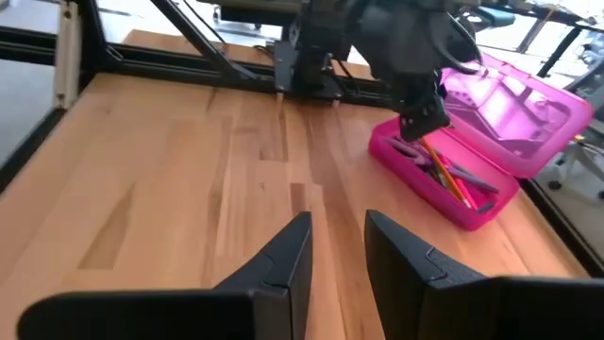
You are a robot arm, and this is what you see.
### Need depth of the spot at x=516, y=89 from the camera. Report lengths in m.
0.435 metres, roughly.

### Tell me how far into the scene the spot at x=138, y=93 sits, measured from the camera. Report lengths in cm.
The camera is 49.4 centimetres from the spot at x=138, y=93.

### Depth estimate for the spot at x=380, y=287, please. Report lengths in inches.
That's 3.3 inches.

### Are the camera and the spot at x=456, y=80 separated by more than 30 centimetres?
yes

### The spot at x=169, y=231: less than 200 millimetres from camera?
no

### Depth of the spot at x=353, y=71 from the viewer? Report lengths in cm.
Roughly 69.2 centimetres from the viewpoint.

